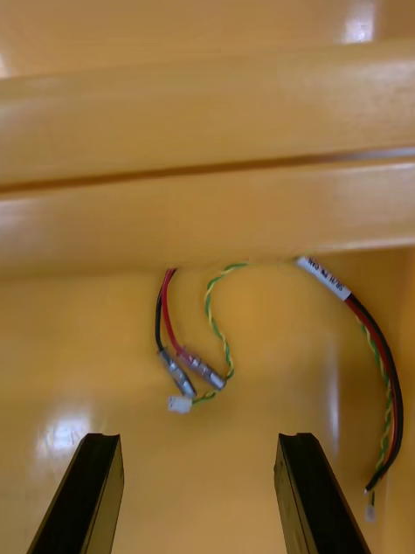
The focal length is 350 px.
So is the spot at (180,38) further from the camera than 8 cm, would you say?
a: No b: Yes
b
Say the depth of the spot at (134,326).
a: 7.6 cm b: 13.2 cm c: 4.3 cm
b
How far away from the viewer does the spot at (29,31) sit?
a: 19.0 cm b: 5.7 cm c: 3.1 cm d: 10.4 cm
d
From where this photo was taken, how far away is the spot at (287,343)?
a: 13.7 cm b: 7.7 cm
a
What's the distance between the spot at (134,326) and the spot at (287,343)?
a: 3.0 cm b: 6.1 cm
b
How far from the camera would you say the spot at (374,294) is?
a: 9.0 cm b: 6.1 cm c: 13.3 cm d: 19.6 cm
c
